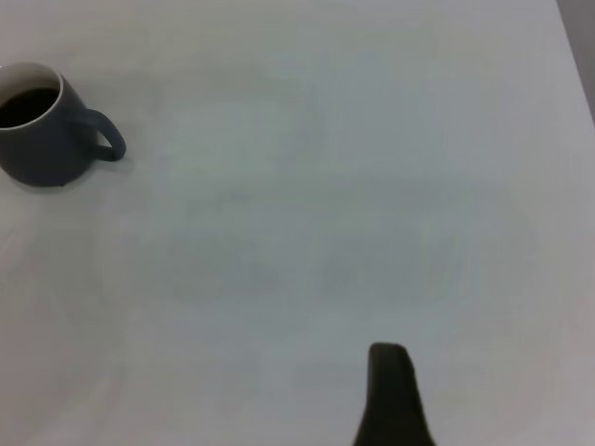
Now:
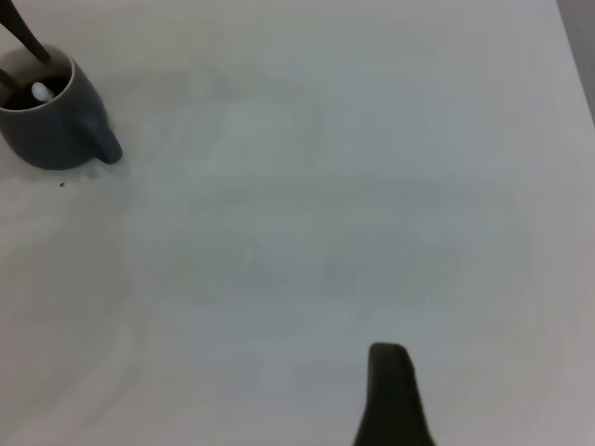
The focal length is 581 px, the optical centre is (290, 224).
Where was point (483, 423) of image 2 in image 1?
[484, 420]
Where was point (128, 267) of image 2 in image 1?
[125, 278]
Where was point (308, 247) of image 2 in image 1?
[304, 251]
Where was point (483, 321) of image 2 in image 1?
[480, 318]
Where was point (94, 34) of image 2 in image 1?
[82, 47]
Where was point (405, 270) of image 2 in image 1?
[401, 270]
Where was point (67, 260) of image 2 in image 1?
[63, 274]
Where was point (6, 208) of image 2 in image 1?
[0, 224]
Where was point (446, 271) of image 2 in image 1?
[441, 270]
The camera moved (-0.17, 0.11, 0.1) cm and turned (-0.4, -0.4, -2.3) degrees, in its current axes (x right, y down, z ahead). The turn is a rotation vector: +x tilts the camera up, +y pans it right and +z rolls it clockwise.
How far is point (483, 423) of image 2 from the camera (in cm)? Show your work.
In image 1: (484, 420)
Lens distortion: small
With the camera's turn undone = (484, 420) rotated by (0.4, 0.4, 2.3) degrees = (480, 424)
Shift in x = 480 - 483 = -3 px, too small to triangulate
Estimated depth: about 45.3 cm
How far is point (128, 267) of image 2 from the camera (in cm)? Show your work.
In image 1: (125, 278)
Lens distortion: small
With the camera's turn undone = (125, 278) rotated by (0.4, 0.4, 2.3) degrees = (128, 267)
Shift in x = 128 - 128 = 0 px, too small to triangulate
Estimated depth: about 51.6 cm
